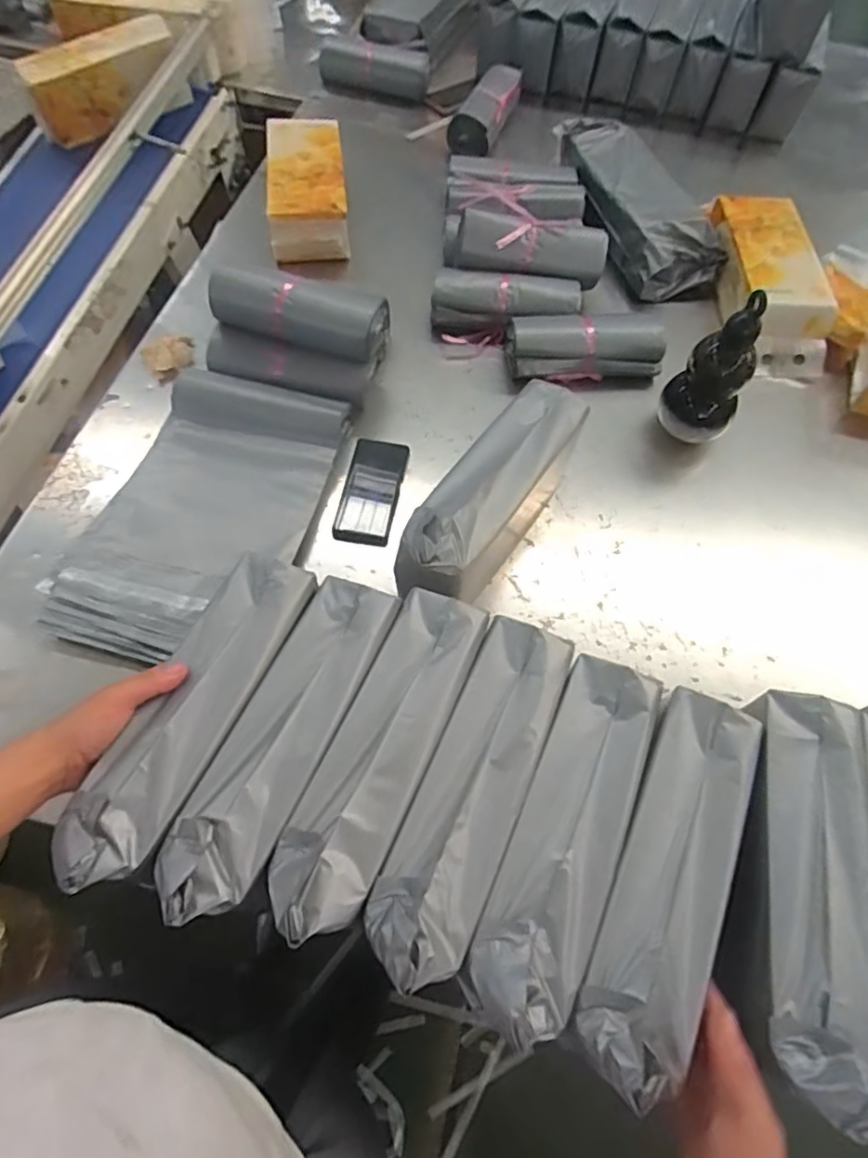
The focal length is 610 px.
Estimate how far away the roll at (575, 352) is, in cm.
94.4
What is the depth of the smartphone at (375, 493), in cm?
84.1
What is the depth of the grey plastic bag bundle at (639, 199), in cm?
111.0
